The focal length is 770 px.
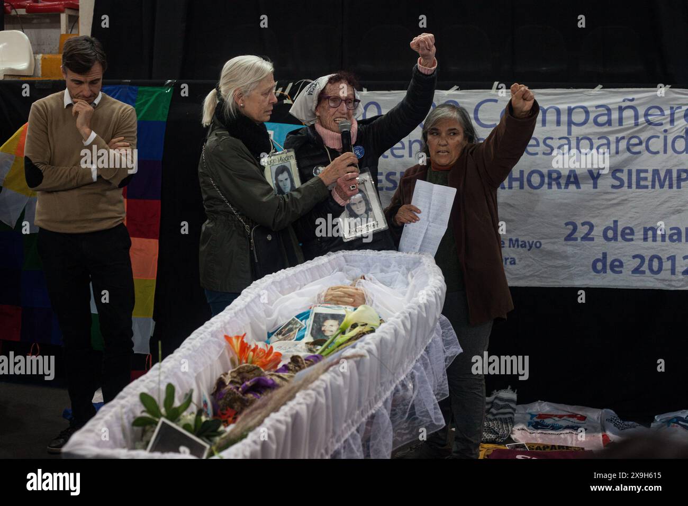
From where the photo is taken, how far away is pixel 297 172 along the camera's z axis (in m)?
3.33

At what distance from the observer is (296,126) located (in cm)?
446

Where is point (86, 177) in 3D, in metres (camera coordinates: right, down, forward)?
(-1.19, -0.35, 3.53)

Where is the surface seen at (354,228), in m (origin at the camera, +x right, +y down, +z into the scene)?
(0.05, -0.11, 3.41)

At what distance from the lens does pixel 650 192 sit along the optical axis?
4203mm

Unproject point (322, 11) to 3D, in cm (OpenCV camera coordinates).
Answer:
(-13, -146, 463)

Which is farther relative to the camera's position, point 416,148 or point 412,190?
point 416,148

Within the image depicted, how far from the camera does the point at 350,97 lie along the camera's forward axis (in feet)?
11.1

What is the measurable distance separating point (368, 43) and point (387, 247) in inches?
65.3

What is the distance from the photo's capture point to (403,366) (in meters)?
2.45

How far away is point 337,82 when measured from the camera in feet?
11.1

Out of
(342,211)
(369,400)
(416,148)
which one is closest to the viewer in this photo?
(369,400)

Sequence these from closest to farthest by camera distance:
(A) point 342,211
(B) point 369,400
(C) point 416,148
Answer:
(B) point 369,400 < (A) point 342,211 < (C) point 416,148

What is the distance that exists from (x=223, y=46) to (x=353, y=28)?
810mm

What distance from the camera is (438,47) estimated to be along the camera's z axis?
4551 millimetres

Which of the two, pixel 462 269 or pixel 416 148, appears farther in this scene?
pixel 416 148

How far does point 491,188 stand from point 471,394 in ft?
2.95

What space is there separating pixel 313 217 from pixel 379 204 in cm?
30

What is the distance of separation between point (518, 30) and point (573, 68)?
0.40 metres

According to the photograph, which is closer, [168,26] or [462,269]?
[462,269]

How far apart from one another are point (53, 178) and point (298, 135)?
1.16m

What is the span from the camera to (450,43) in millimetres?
4559

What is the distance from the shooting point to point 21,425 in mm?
4113
